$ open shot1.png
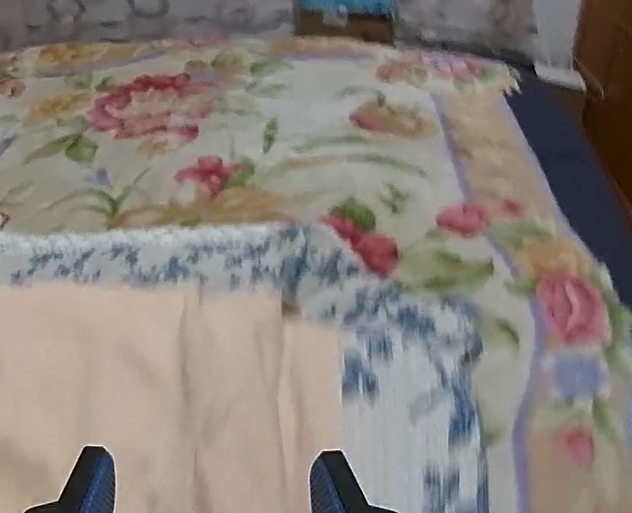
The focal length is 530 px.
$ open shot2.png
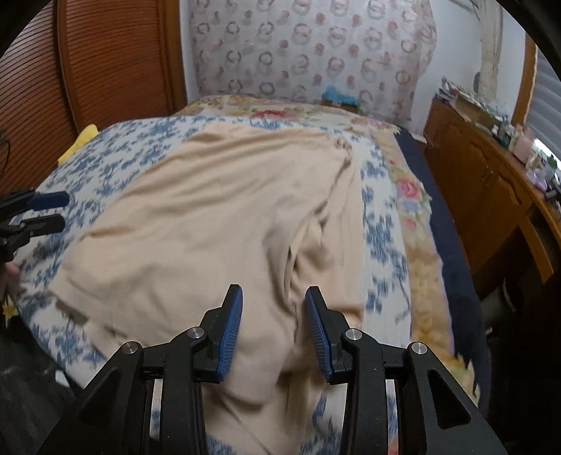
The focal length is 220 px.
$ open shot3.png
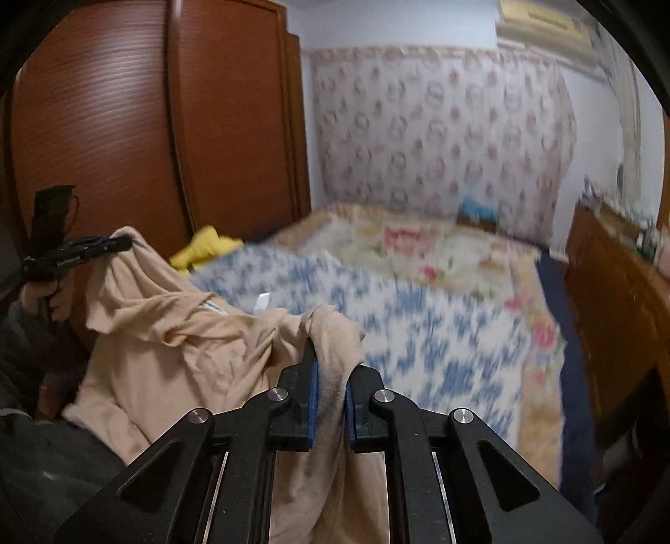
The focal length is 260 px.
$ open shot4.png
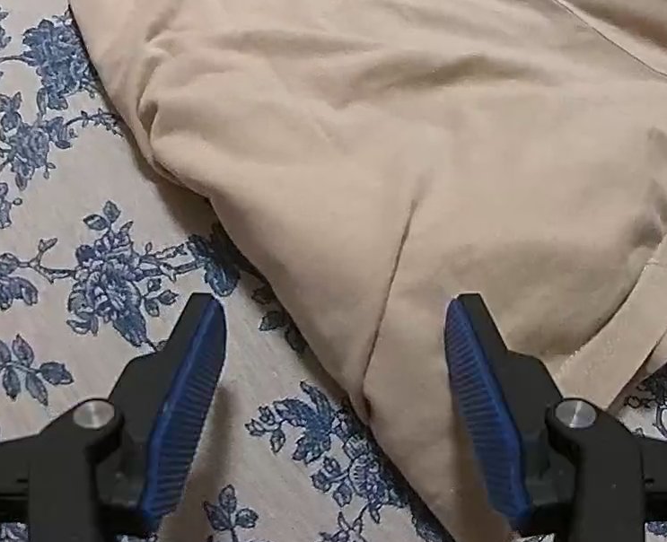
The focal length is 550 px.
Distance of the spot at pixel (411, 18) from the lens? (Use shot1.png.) About 171.0 cm.
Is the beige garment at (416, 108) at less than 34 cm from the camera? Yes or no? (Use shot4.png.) Yes.
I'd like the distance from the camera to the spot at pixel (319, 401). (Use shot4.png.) About 14.5 cm.
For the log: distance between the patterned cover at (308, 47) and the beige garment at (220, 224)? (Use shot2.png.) About 206.0 cm.
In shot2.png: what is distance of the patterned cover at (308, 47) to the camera About 148.0 cm.
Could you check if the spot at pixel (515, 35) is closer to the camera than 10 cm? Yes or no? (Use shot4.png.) No.
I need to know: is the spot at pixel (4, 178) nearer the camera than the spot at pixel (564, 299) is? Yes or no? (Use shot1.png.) No.
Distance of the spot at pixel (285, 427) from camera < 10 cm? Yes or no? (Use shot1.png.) No.
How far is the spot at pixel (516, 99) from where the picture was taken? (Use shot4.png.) About 18.8 cm.
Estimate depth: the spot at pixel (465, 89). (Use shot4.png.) About 19.1 cm.
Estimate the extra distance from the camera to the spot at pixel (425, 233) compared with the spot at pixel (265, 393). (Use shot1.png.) About 49.0 cm.
